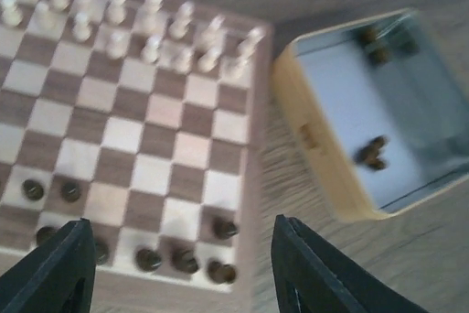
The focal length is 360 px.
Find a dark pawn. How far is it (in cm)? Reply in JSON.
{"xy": [148, 259], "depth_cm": 26.4}
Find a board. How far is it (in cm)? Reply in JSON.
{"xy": [25, 102], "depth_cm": 29.7}
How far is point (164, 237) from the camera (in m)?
0.28
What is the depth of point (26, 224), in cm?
26.4
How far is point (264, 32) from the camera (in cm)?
38.3
